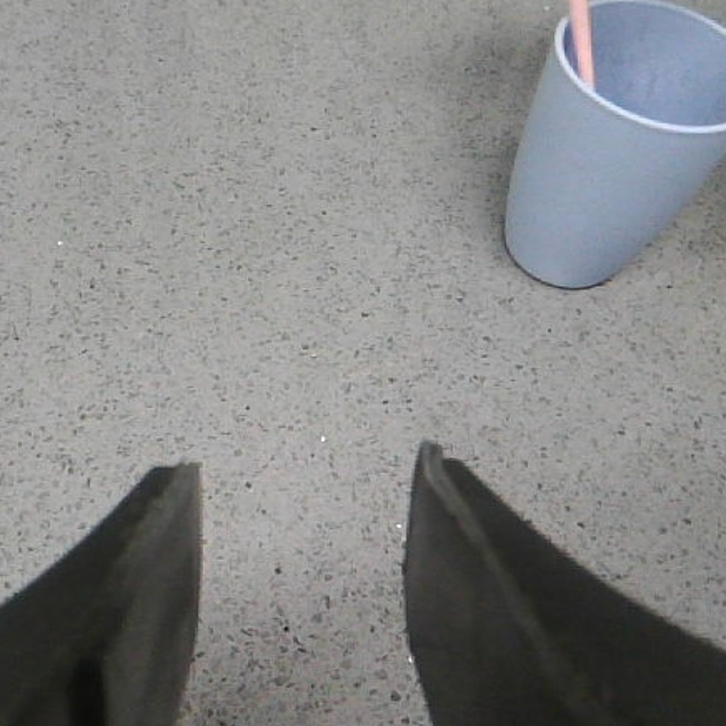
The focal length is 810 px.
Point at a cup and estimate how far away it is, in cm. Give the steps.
Pixel: (611, 160)
Edges: (540, 82), (688, 198)
Size in the image = sqrt((688 - 540)^2 + (198 - 82)^2) = 188 px
Physical size: about 7.1 cm
Depth = focal length * physical size / size in the image = 810 * 7.1 / 188 = 30.6 cm
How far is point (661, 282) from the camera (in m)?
0.380
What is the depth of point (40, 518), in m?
0.287
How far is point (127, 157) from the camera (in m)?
0.394
